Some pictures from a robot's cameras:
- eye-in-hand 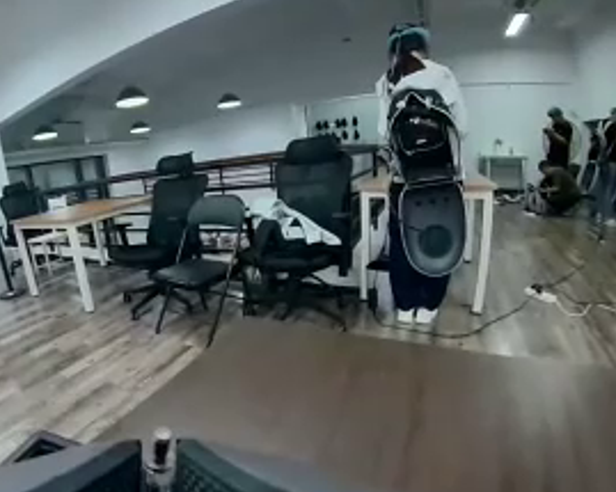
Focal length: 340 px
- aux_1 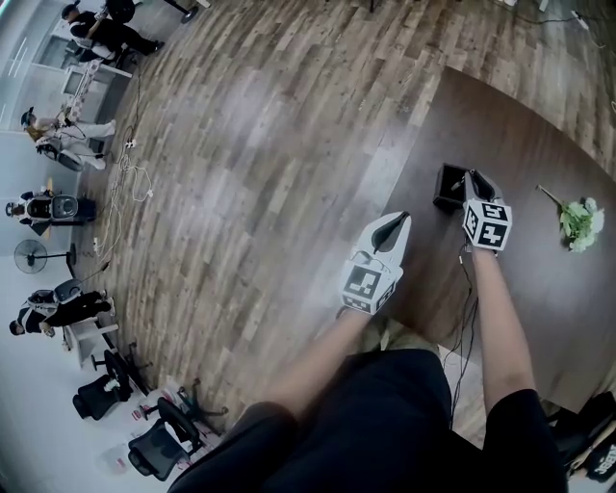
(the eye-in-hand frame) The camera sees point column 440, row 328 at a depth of two hundred nineteen centimetres.
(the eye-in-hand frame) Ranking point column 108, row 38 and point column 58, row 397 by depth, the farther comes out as point column 108, row 38.
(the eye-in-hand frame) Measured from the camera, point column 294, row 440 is thirty-one centimetres away.
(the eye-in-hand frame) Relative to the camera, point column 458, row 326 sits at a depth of two hundred twenty-one centimetres.
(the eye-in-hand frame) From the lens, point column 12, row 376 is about one hundred forty centimetres away.
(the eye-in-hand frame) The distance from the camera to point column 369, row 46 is four hundred ninety-five centimetres.
